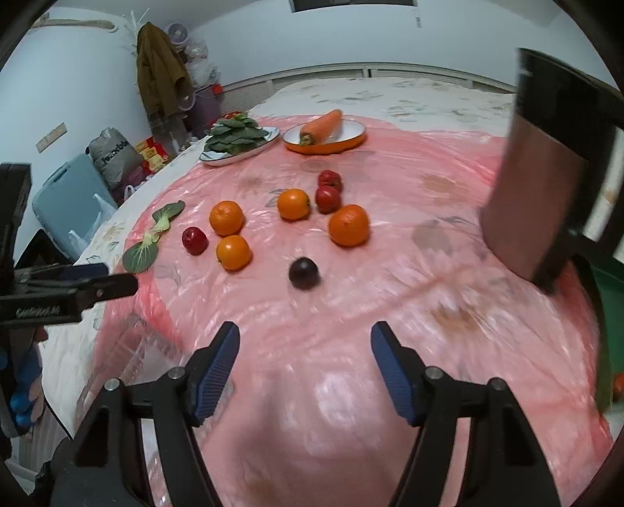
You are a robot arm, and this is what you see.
Approaching the red apple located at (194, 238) to sweep it over to the glossy dark round fruit located at (304, 275): come at it from the left or right, in camera terms?
left
Approaching the red apple to sweep it over to the glossy dark round fruit located at (304, 275): come at it from the right or left, in camera terms?
left
Does the part of the yellow-brown garment located at (155, 83) lie within pixel columns 0 to width / 2?
yes
